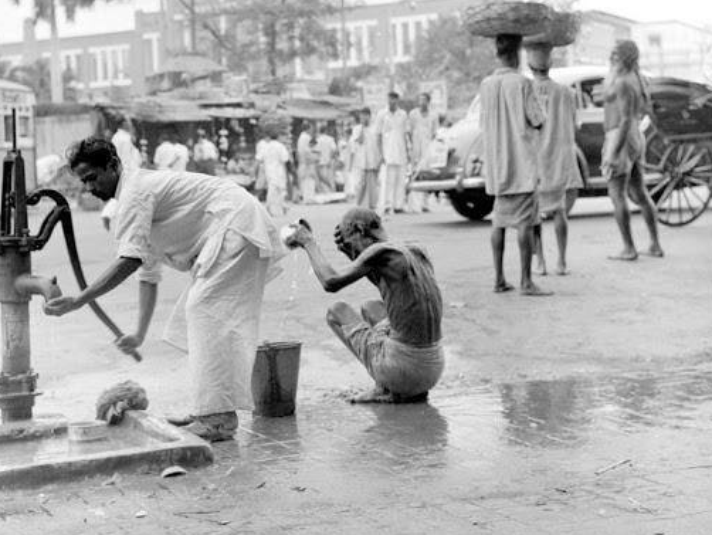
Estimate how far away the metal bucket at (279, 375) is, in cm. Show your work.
Endpoints: (278, 341), (272, 418)
Real size ≈ 34.9 cm
Apparent size = sqrt((278 - 272)^2 + (418 - 341)^2) = 77 px
Focal length ≈ 1290 px
Depth = focal length * real size / apparent size = 1290 * 34.9 / 77 = 584.7 cm
